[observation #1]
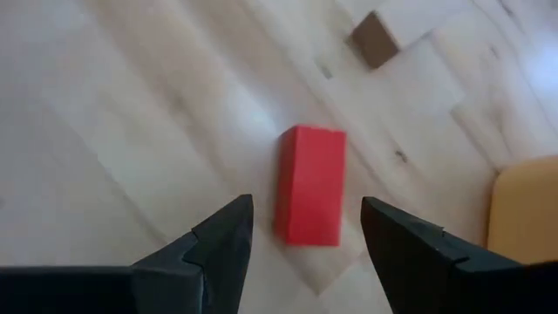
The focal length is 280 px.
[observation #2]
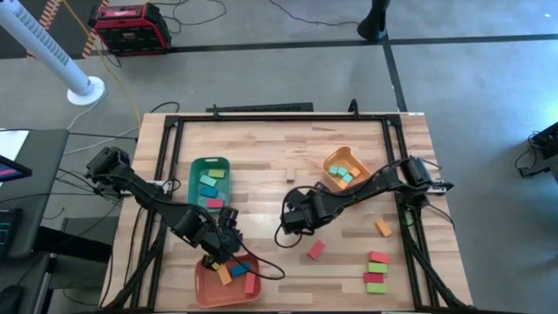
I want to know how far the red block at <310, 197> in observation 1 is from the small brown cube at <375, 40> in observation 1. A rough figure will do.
Just about 11 cm.
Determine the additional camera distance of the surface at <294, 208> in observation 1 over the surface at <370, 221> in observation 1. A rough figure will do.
The surface at <294, 208> in observation 1 is 4 cm farther back.
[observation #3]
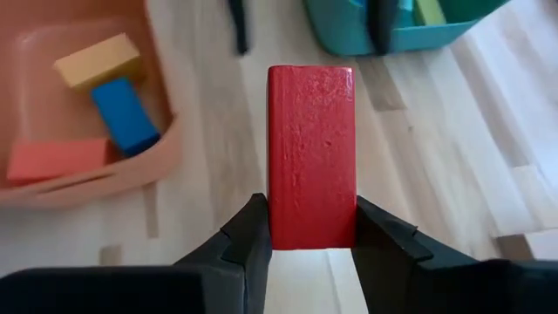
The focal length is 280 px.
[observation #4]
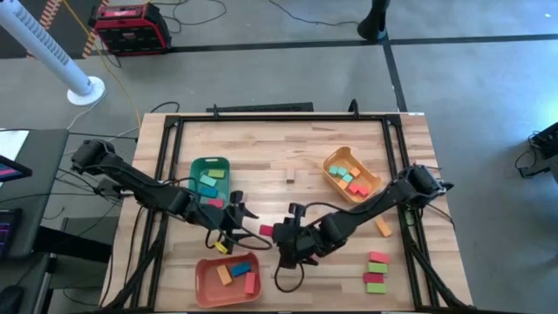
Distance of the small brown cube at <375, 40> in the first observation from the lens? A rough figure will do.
17 cm.
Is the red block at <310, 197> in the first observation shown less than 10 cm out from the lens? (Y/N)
N
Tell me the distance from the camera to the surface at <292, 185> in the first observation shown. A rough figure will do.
I'd say 14 cm.
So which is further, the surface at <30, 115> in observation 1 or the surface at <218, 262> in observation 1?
The surface at <30, 115> in observation 1 is the more distant one.
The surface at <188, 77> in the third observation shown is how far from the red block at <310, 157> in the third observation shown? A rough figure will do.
approx 23 cm
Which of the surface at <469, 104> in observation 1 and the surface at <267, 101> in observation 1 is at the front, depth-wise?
The surface at <267, 101> in observation 1 is in front.
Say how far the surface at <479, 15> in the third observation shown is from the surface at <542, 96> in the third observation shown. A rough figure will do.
Just about 14 cm.
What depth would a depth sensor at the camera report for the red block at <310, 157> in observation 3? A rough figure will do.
Approximately 9 cm.
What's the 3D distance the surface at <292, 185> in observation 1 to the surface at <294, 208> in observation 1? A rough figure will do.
approx 1 cm
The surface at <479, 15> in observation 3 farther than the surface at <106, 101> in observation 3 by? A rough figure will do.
The gap is 9 cm.
